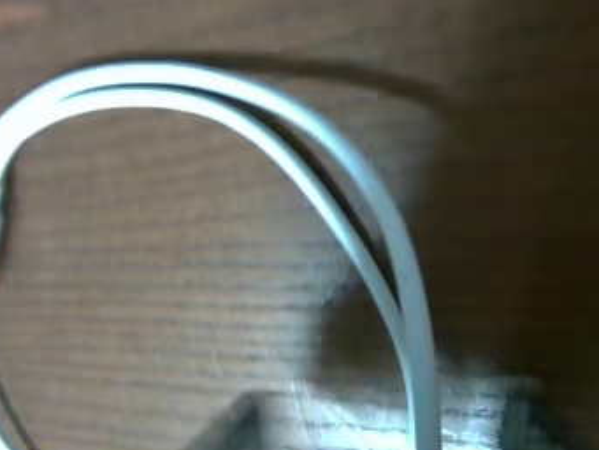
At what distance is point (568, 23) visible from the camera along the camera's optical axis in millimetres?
76

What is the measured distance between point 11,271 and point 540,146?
0.379ft

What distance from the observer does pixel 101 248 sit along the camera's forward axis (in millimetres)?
123

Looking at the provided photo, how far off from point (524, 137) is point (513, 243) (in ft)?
0.053

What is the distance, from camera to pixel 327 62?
0.093 metres

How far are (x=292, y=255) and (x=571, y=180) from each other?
1.92 inches

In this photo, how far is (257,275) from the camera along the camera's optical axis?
107 mm

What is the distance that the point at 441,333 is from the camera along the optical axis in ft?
0.308

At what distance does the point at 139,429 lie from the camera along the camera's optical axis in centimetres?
13.0

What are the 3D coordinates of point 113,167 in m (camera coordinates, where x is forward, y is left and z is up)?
(0.116, 0.036, 0.011)

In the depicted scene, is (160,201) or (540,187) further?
(160,201)

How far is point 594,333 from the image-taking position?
0.271 ft

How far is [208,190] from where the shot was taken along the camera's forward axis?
10.8 cm

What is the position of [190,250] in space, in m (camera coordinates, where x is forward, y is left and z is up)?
(0.113, 0.020, -0.005)

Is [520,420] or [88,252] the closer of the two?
[520,420]

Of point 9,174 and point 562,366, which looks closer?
point 562,366

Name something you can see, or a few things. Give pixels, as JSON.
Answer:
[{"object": "white cable", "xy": [411, 315]}]

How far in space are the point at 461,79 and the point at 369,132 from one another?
17 mm
